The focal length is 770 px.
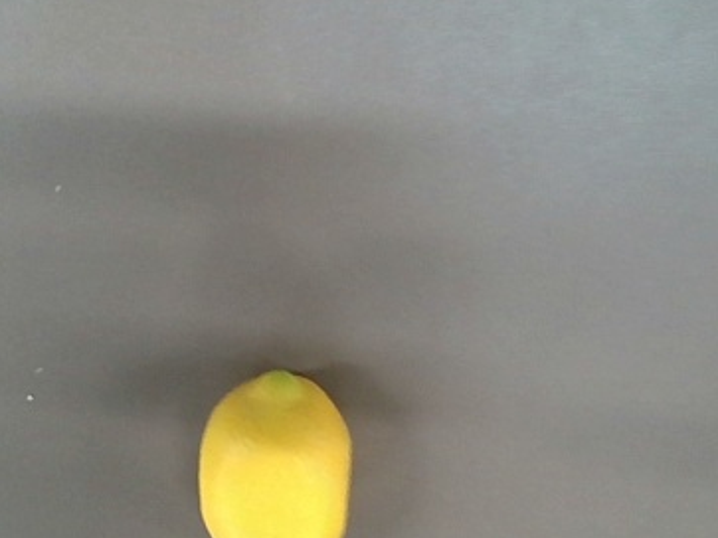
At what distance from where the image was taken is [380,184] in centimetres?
30.4

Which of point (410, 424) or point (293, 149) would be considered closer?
point (293, 149)

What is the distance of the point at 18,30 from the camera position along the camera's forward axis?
301 mm

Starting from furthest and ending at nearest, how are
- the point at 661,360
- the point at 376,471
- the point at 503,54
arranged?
the point at 376,471
the point at 661,360
the point at 503,54

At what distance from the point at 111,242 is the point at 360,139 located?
0.370 ft

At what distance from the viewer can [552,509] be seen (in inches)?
12.95

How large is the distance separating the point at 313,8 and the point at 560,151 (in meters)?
0.107

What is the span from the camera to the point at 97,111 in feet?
1.004

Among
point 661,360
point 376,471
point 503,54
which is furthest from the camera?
point 376,471

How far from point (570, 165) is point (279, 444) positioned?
0.151 metres

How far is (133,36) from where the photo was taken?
29.8 centimetres

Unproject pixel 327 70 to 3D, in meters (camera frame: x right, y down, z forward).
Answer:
(-0.012, -0.075, 0.296)

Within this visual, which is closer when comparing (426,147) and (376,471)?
(426,147)

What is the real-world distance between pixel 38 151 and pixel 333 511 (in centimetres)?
18.8

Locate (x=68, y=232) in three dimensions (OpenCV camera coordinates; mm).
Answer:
(-123, -15, 319)

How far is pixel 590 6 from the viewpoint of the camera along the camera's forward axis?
284 mm

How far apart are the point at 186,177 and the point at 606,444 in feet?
0.672

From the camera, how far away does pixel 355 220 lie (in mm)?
308

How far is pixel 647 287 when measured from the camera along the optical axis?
0.305 meters

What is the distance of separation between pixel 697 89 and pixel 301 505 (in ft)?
0.686

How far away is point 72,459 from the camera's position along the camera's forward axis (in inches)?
13.52

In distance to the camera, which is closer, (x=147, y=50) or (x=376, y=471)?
(x=147, y=50)

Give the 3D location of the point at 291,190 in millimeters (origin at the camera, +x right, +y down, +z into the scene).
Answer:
(-27, -31, 307)
